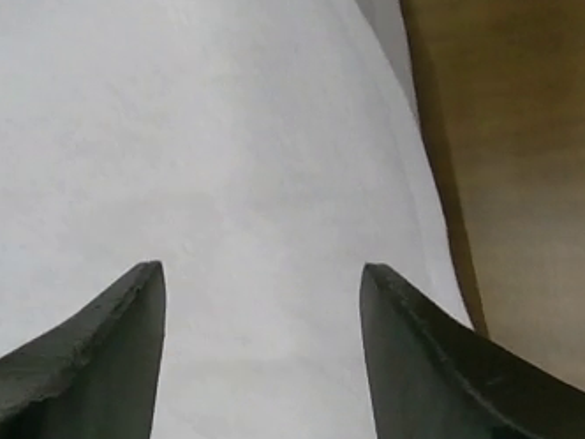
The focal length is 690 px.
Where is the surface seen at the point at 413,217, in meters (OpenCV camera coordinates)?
(0.043, -0.001, 0.249)

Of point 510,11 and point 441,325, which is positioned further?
point 510,11

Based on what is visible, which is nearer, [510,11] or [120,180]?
[510,11]

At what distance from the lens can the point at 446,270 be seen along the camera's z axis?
0.815ft

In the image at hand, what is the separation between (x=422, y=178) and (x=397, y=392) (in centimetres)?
13.6

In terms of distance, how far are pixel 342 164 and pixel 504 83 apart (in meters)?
0.063

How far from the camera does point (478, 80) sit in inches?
9.02

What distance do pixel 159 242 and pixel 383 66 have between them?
0.418ft

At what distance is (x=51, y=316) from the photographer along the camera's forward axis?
0.347 m

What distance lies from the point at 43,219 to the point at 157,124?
0.089 meters

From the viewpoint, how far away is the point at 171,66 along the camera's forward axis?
28.1 centimetres

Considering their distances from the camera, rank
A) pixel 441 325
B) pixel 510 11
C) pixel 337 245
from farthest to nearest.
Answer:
pixel 337 245, pixel 510 11, pixel 441 325

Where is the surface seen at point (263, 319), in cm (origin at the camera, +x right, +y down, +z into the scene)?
(-1.3, 4.2, 28.9)

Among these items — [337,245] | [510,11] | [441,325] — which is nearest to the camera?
[441,325]

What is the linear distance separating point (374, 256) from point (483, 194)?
0.047m

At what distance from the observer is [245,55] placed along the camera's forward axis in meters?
0.265

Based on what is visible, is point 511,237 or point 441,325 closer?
point 441,325

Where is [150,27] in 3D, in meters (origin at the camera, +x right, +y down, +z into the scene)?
(-0.059, -0.079, 0.281)

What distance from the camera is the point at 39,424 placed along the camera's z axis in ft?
0.230

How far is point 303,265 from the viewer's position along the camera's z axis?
0.899 feet

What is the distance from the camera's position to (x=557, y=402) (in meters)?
0.080

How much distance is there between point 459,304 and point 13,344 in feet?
0.807

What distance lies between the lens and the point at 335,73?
25.0 centimetres
